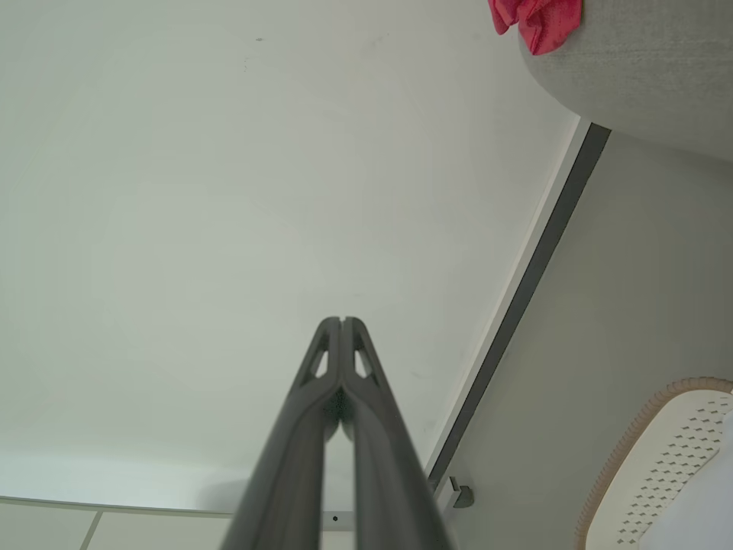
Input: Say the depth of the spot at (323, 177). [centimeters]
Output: 65.2 centimeters
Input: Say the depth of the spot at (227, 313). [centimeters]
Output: 75.7 centimeters
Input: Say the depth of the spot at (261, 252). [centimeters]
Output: 70.3 centimeters
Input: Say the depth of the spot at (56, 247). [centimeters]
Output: 64.9 centimeters
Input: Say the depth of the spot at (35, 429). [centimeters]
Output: 84.9 centimeters
